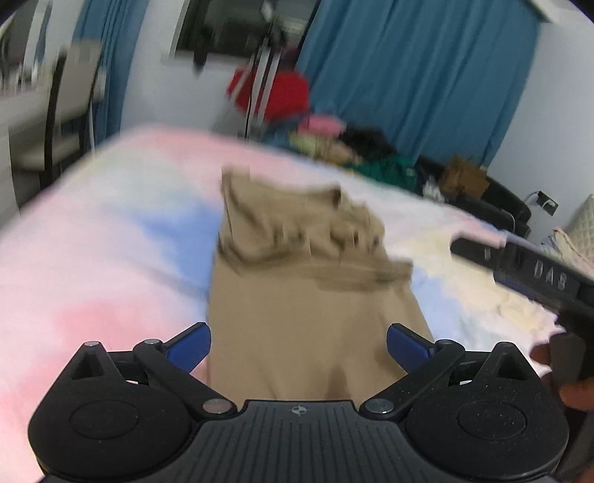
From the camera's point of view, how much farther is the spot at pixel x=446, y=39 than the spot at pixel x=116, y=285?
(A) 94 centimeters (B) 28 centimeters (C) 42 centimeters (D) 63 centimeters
A
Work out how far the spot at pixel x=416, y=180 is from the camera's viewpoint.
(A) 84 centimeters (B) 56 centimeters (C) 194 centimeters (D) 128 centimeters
D
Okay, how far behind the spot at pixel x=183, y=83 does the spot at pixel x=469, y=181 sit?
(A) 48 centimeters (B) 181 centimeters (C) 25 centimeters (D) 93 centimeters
C
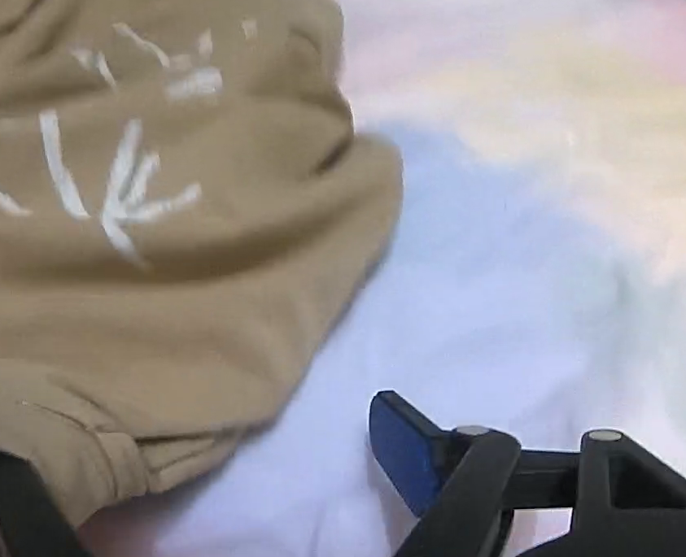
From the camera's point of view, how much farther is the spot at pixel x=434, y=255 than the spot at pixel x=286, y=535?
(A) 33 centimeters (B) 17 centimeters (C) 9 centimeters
C
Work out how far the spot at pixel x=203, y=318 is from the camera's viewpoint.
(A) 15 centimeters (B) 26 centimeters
A
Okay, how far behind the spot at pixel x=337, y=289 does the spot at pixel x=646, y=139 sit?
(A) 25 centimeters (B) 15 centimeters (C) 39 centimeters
B
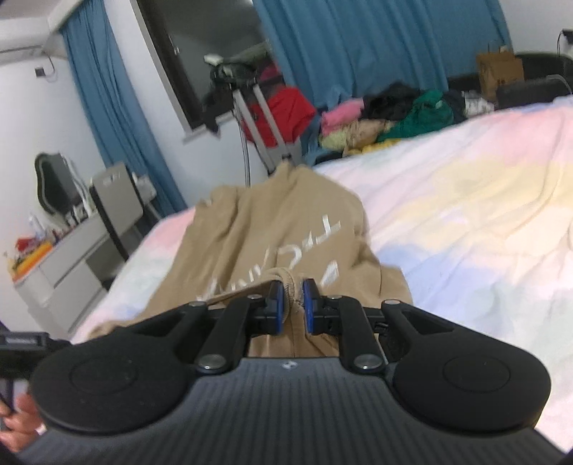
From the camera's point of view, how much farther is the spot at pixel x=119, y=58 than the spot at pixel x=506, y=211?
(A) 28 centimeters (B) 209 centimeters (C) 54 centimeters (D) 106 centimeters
D
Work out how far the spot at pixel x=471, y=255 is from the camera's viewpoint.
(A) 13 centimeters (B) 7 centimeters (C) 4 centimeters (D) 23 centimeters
D
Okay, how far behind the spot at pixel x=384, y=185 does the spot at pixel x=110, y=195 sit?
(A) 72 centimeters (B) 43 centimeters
A
